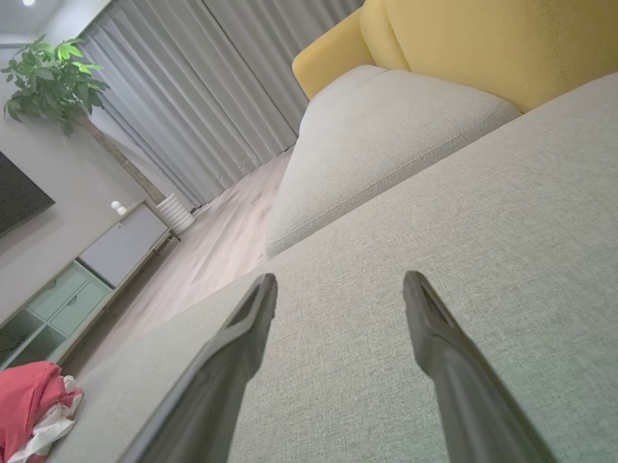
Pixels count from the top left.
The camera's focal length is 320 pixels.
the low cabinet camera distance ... 2.60 m
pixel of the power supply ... Not in the image
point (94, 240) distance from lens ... 2.45 m
